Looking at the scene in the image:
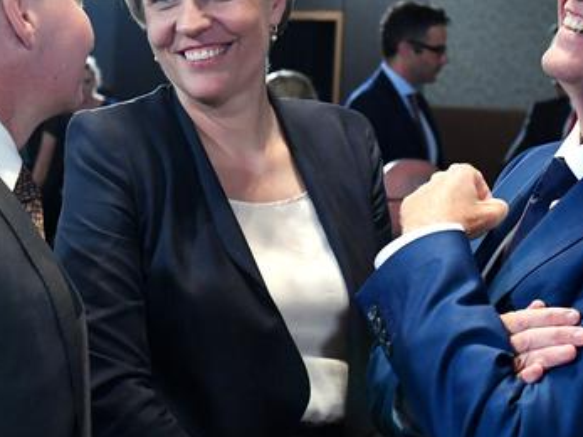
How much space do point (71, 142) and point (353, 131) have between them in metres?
0.50

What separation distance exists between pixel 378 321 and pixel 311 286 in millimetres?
469

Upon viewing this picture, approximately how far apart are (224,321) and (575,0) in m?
0.68

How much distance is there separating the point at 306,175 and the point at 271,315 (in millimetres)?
277

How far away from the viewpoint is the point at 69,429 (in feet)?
5.12

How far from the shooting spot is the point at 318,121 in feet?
7.52

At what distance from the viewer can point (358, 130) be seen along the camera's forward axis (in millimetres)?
2324

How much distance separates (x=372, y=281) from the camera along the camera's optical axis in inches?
63.6

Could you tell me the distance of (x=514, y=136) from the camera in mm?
8150

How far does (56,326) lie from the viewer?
153cm

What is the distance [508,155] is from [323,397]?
226 inches

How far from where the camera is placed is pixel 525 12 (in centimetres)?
807

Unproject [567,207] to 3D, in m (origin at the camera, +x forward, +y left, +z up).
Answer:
(1.60, -0.32, 0.01)

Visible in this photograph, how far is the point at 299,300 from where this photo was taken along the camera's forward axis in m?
2.06

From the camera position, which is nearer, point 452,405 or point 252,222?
point 452,405

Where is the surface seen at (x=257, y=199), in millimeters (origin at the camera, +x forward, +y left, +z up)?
(2132, 52, 30)

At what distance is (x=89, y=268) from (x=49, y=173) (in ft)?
15.2

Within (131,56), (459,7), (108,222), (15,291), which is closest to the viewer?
(15,291)

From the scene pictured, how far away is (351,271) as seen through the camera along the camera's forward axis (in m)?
2.11

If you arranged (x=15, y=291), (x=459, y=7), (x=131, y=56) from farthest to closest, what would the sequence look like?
(x=131, y=56) → (x=459, y=7) → (x=15, y=291)

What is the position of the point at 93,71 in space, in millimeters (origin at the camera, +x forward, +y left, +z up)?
(6869, 990, 734)

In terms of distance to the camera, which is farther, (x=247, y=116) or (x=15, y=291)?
(x=247, y=116)

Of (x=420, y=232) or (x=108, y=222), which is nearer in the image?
(x=420, y=232)
